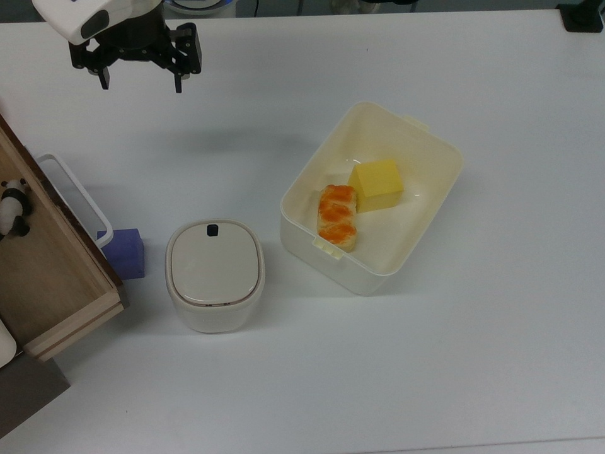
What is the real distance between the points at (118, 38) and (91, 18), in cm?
6.9
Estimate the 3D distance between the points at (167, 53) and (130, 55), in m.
0.043
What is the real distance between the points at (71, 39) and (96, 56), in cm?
15.8
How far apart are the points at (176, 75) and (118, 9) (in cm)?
16.1
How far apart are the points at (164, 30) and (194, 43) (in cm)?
4.0
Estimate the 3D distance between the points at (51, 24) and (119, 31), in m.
0.075
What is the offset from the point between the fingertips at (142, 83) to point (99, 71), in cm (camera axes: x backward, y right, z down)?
3.9, -4.4, -0.5
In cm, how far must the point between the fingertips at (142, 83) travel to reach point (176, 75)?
6.2
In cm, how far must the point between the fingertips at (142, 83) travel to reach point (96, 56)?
6.9
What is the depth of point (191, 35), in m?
0.624
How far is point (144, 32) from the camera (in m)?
0.579
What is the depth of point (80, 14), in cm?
50.6
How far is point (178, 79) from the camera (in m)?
0.694
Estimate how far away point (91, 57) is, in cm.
66.7
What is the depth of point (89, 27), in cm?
52.2
